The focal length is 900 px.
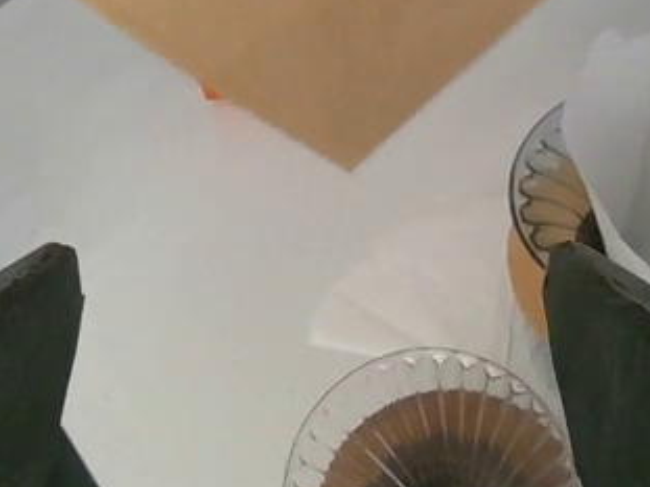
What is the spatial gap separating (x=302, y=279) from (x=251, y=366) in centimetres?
6.2

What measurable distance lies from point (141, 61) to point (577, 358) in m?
0.61

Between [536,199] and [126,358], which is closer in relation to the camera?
[536,199]

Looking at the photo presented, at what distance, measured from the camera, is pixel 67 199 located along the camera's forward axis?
0.65 metres

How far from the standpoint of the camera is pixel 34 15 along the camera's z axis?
74.8cm

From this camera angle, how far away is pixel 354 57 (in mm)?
223

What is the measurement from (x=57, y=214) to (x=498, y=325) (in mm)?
319

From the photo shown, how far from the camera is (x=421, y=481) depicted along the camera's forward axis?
359mm

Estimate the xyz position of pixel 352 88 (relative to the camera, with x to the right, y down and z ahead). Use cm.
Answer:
(0.7, -4.0, 23.0)

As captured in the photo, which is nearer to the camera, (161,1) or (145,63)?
(161,1)

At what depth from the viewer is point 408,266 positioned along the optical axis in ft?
1.82

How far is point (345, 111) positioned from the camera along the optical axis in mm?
235

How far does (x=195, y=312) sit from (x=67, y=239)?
0.12 meters

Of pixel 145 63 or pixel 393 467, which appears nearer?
pixel 393 467

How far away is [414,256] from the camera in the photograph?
1.828 feet

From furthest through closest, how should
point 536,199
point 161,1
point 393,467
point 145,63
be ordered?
1. point 145,63
2. point 536,199
3. point 393,467
4. point 161,1

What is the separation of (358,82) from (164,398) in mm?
368

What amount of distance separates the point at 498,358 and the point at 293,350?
12.1 centimetres

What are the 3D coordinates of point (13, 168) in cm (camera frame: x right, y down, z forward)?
(-23.4, -5.7, 67.3)

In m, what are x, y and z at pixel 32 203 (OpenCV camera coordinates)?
(-0.212, -0.029, 0.653)

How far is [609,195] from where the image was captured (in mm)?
372

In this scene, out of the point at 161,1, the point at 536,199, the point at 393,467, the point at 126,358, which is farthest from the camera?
the point at 126,358

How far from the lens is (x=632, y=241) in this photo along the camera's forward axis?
40.2 centimetres
